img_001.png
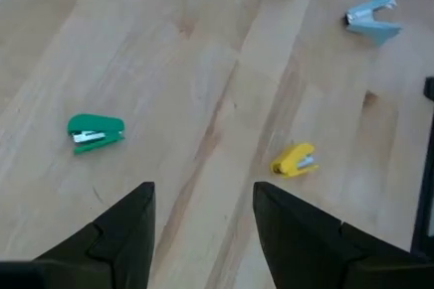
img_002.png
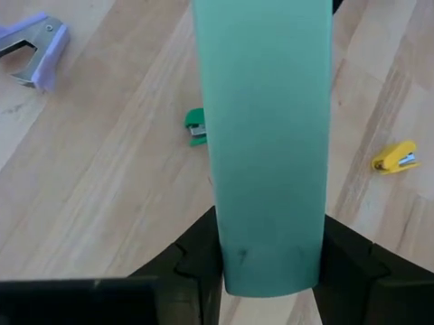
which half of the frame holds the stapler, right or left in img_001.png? Left
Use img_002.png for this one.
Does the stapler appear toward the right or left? Right
